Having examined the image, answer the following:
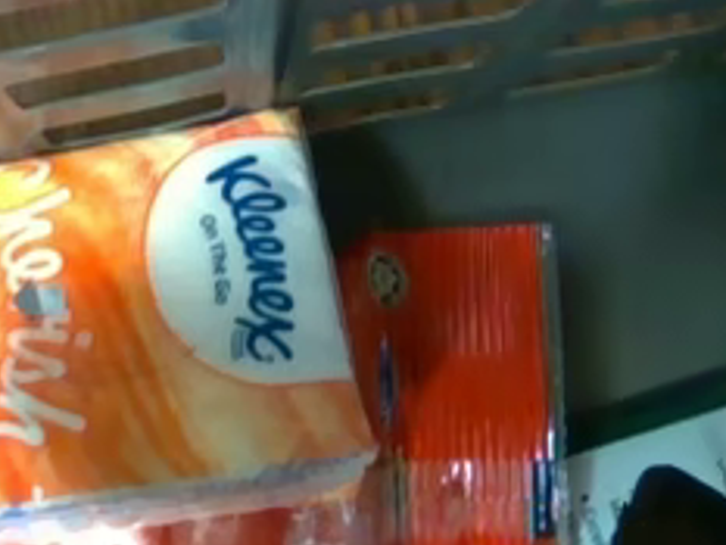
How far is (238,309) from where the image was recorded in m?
0.131

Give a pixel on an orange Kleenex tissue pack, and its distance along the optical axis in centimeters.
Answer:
(85, 337), 12.8 centimeters

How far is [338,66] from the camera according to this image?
133 mm

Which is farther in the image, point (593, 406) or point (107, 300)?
point (593, 406)

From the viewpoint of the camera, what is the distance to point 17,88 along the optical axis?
0.110 meters

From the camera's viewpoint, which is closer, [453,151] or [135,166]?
[135,166]

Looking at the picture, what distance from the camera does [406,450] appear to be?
17.2 cm

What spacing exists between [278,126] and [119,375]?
4.2cm

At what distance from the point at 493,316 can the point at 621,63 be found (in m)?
0.046

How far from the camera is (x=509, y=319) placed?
17.5cm

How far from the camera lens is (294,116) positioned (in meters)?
0.146

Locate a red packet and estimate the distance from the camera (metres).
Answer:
(456,512), 0.172 metres

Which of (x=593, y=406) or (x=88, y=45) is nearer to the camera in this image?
(x=88, y=45)

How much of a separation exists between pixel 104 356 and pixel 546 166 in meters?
0.094

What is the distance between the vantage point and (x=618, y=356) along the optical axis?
0.195 metres

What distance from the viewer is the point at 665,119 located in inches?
7.55

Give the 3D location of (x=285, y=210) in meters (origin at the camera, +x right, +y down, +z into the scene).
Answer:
(-0.011, -0.009, 0.137)

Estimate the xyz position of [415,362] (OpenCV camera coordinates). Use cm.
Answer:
(0.8, 1.5, 17.4)

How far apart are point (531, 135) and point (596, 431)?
5.4cm
